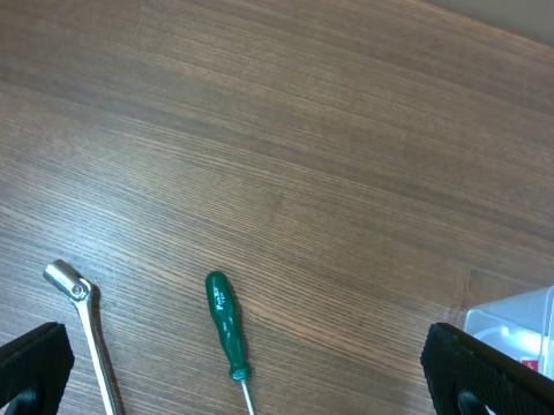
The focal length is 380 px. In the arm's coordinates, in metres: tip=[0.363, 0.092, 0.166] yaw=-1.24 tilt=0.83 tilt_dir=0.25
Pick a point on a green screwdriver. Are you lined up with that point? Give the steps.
Green screwdriver: pixel (222, 301)
Where the gripper would land if lowered straight down: (224, 348)
Error right in the picture ≈ -0.003 m
Error up in the picture ≈ 0.031 m
Picture right, in the arm's axes = (cos(yaw), sin(yaw)) = (cos(-1.24), sin(-1.24)) = (0.325, -0.946)
Picture up, in the arm's axes = (-sin(yaw), cos(yaw)) = (0.946, 0.325)
Move = error right × picture right + error up × picture up = -0.003 × (0.325, -0.946) + 0.031 × (0.946, 0.325) = (0.028, 0.013) m
New position = tip + move = (0.363, 0.092) + (0.028, 0.013) = (0.391, 0.105) m
Length of the move = √(0.028² + 0.013²) = 0.031 m
Lined up (within 0.02 m)? 0.031 ≥ 0.02, so no
